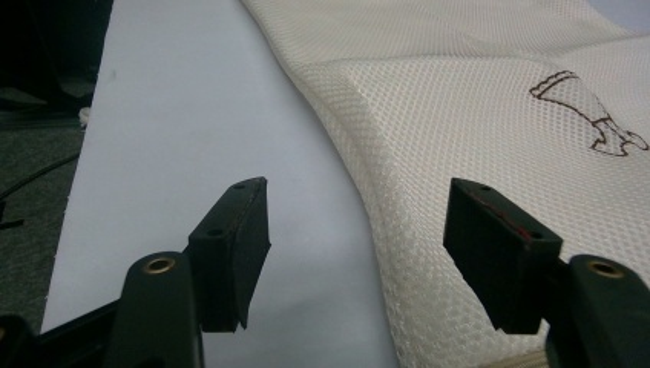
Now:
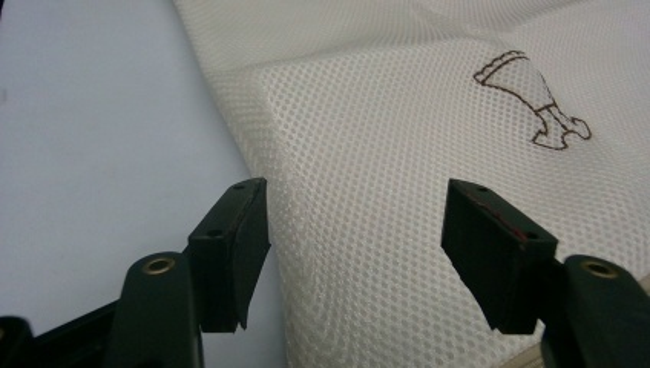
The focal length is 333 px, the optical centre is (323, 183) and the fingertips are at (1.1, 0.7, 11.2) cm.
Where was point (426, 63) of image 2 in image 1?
[488, 74]
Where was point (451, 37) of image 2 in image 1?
[507, 56]
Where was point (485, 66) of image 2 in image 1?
[540, 83]
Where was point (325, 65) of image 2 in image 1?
[402, 65]
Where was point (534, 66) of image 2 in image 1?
[586, 86]
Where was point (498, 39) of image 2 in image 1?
[551, 61]
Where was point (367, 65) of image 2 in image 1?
[437, 70]
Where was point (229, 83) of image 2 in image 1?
[319, 71]
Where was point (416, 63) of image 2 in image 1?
[479, 73]
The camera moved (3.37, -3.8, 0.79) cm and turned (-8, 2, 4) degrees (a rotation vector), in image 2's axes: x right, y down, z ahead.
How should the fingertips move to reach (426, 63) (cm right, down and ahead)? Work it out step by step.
In image 1: (488, 74)
Lens distortion: small
With the camera's turn undone = (488, 74) rotated by (8, -2, -4) degrees = (473, 10)
Parallax in y = 10 - 63 = -53 px
Pixels from centre = 10 - 183 = -173 px
Depth = (focal length * move down - pixels from centre * move ahead) / parallax = (333 * (-3.8) - (-173) * 0.79) / (-53) = (-1265.4 - (-136.67)) / (-53) = -1128.73 / (-53) = 21.3 cm
Right of the camera = (x - centre x) * depth / focal length = (426 - 323) * 21.3 / 333 = 6.6 cm
Down from the camera = (y - centre y) * depth / focal length = (63 - 183) * 21.3 / 333 = -7.7 cm
From the fingertips = (right, down, depth) - fingertips = (6.6, -7.7, 21.3) - (1.1, 0.7, 11.2) = (5.5, -8.4, 10.1) cm
Between the fingers? no
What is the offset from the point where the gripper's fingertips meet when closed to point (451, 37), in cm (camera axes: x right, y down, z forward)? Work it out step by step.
In image 1: (507, 56)
Lens distortion: small
With the camera's turn undone = (507, 56) rotated by (8, -2, -4) degrees = (493, -11)
Parallax in y = -11 - 37 = -48 px
Pixels from centre = -11 - 183 = -194 px
Depth = (focal length * move down - pixels from centre * move ahead) / parallax = (333 * (-3.8) - (-194) * 0.79) / (-48) = (-1265.4 - (-153.26)) / (-48) = -1112.14 / (-48) = 23.2 cm
Right of the camera ~ 9.1 cm
Down from the camera ~ -10.3 cm
From the fingertips = (right, down, depth) - fingertips = (9.1, -10.3, 23.2) - (1.1, 0.7, 11.2) = (8.0, -11.0, 12.0) cm
Between the fingers? no
